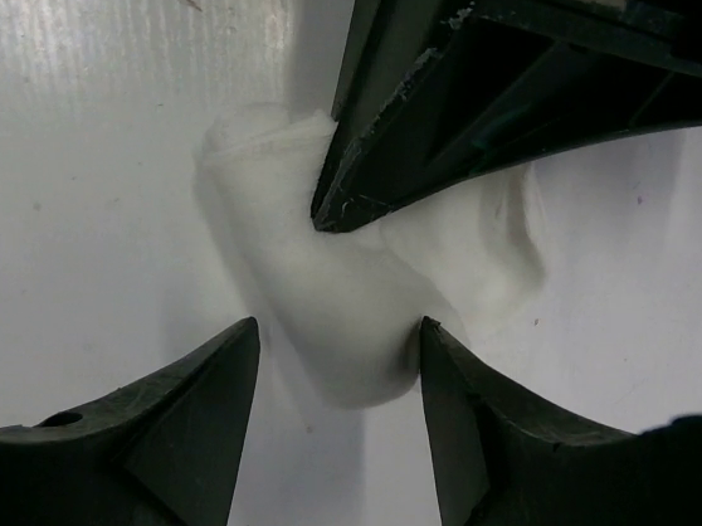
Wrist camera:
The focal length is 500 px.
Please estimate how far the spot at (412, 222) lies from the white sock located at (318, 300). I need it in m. The distance is about 0.044m.
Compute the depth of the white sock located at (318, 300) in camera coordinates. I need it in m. Close to 0.167m.
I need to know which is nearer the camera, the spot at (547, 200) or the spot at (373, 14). The spot at (373, 14) is nearer the lens.
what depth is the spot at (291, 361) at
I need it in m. It's about 0.177m away.
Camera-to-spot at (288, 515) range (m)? The camera is 0.191m from the spot at (288, 515).
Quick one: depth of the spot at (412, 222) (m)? 0.178m, roughly.
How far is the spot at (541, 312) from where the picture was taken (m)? Estimated at 0.204m.
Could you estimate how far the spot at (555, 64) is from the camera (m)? That's 0.108m.
